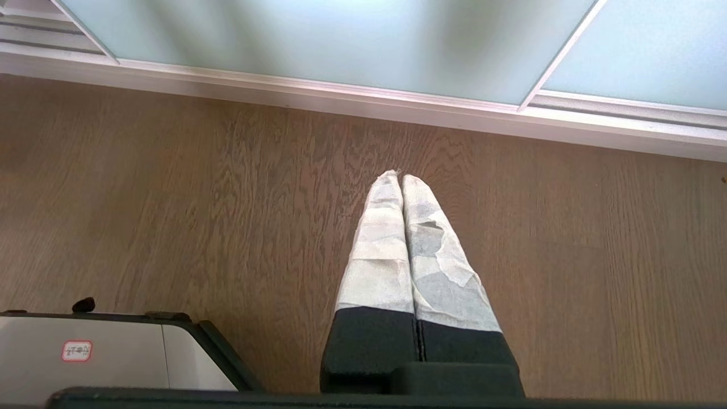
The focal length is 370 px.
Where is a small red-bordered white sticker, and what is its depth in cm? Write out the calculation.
Location: (76, 348)
Edge pixels: (62, 351), (91, 351)
Span in pixels = 91 − 62 = 29 px
Actual span ≈ 3.3 cm
Distance from the camera = focal length × actual span / span in pixels = 370 × 3.3 / 29 = 42.1 cm
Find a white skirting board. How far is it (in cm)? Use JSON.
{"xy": [695, 142], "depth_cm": 72.4}
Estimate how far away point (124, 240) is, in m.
0.720
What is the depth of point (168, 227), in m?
0.727
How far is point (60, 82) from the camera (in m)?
0.815
